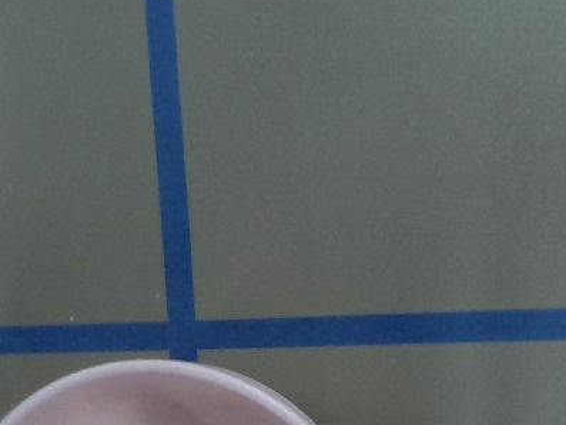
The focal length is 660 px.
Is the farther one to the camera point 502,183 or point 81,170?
point 81,170

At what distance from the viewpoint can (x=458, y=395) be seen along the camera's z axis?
210mm

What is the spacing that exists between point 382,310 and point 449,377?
0.030 metres

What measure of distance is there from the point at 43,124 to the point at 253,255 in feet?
0.290

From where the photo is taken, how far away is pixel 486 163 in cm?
21.2

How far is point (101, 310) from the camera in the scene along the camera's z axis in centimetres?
22.8

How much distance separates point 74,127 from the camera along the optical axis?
0.232 metres

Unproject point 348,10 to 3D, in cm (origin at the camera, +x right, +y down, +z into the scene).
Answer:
(2.1, -6.6, 22.0)

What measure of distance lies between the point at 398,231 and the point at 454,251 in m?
0.019

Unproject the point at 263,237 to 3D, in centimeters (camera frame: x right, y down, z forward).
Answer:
(-0.7, 0.8, 22.1)

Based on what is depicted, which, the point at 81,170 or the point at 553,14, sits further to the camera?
the point at 81,170

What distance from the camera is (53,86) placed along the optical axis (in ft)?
0.767

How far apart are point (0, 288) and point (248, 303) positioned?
0.299ft

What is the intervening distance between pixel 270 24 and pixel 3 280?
0.130m

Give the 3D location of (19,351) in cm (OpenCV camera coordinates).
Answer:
(-9.5, 5.0, 23.2)

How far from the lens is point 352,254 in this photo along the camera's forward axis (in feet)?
0.711

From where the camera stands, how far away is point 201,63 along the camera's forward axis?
22.7cm

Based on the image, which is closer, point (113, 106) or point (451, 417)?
point (451, 417)

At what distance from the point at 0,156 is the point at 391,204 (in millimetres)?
139

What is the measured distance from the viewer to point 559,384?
20.6cm

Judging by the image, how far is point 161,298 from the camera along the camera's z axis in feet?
0.740
